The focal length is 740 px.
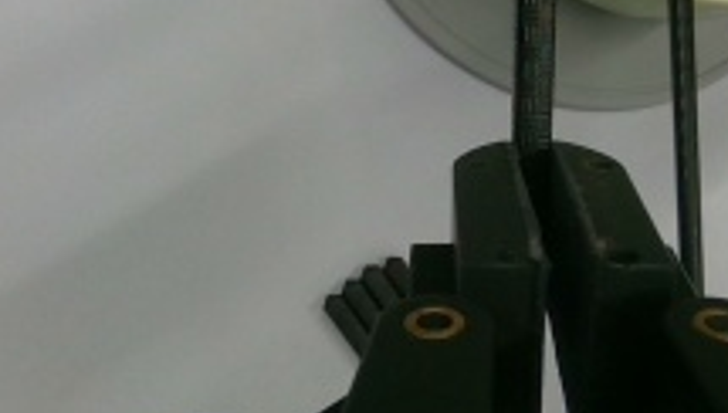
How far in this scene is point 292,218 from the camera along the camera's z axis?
0.695ft

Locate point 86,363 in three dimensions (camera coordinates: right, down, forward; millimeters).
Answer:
(-72, 41, 209)

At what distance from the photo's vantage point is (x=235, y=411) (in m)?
0.209

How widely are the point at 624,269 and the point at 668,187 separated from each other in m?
0.158

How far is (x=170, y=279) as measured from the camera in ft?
0.690

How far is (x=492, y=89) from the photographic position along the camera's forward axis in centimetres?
21.5

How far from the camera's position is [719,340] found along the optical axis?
0.065m

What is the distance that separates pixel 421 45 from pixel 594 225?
0.476 feet

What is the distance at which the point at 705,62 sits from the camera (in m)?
0.213

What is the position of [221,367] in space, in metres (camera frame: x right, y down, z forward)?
(-0.037, 0.043, 0.210)

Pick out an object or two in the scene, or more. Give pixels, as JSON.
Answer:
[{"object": "dark slotted holder", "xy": [367, 309]}]

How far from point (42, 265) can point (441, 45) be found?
12.4 cm

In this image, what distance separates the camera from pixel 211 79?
213 mm

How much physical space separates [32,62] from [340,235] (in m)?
0.096

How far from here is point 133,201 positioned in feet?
0.693
